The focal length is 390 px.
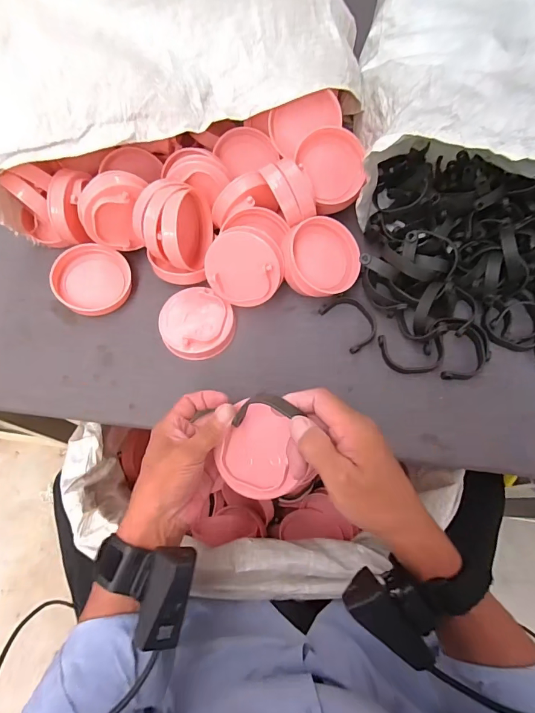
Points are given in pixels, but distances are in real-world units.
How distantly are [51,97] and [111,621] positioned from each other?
555mm

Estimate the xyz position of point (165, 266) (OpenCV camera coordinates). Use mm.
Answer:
(-137, -120, 518)

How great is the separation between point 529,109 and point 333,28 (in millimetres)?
280

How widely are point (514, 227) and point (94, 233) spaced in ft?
1.720

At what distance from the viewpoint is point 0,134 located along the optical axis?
0.443 meters

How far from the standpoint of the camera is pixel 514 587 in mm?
1100

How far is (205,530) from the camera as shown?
590 mm

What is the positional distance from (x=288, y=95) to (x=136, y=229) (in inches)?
10.49

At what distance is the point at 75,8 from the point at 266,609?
786 millimetres

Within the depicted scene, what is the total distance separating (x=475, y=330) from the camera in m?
0.492

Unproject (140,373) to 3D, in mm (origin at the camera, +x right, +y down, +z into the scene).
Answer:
(-162, 22, 494)

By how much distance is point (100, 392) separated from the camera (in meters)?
0.484

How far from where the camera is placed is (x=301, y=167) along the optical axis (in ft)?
1.627

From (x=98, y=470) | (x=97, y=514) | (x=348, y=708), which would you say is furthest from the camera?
(x=98, y=470)

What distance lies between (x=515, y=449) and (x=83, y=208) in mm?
603

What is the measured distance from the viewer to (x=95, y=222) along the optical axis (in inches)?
18.83

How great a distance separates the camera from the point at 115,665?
29.2cm

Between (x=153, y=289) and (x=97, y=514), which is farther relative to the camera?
(x=153, y=289)

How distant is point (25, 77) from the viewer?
18.00 inches

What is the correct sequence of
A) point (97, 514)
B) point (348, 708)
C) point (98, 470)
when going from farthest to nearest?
point (98, 470), point (97, 514), point (348, 708)

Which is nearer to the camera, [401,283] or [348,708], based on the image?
[348,708]

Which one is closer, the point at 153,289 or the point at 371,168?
the point at 371,168

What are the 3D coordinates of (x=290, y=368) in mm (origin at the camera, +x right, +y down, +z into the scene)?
(31, 16, 522)
